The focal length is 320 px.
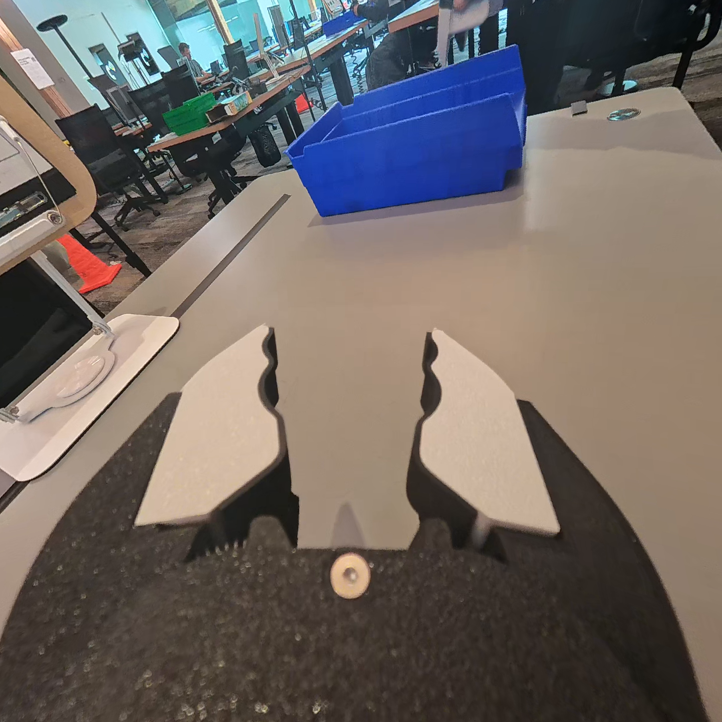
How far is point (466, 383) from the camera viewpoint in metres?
0.10

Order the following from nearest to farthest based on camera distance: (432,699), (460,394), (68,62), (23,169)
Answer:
(432,699)
(460,394)
(23,169)
(68,62)

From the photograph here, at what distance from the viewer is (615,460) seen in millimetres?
183

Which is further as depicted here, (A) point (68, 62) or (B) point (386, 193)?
(A) point (68, 62)

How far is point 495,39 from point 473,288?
179.4 centimetres

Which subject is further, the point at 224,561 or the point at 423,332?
the point at 423,332

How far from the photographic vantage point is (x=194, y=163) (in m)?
2.60

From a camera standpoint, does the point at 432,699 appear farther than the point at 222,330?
No

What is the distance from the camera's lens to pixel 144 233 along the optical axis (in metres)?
3.37

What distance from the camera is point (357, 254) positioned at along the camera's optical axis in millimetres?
404

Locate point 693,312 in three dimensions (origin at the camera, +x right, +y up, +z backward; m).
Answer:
(0.227, 0.034, -0.225)

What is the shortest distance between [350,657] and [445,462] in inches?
1.57

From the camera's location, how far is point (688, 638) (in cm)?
13.6

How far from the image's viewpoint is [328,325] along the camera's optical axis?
32.9 cm

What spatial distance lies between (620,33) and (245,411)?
209.3cm

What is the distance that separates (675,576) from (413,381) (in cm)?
16.5

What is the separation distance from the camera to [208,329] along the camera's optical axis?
391 mm

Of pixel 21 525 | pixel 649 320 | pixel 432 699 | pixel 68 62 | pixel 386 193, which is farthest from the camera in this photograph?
pixel 68 62

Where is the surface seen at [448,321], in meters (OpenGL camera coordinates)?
(0.077, 0.036, -0.286)

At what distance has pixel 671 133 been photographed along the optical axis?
0.37 metres

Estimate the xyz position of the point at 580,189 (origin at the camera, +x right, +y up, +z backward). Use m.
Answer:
(0.240, 0.189, -0.354)

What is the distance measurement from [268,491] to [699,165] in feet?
1.60

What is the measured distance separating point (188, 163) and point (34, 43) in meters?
4.40
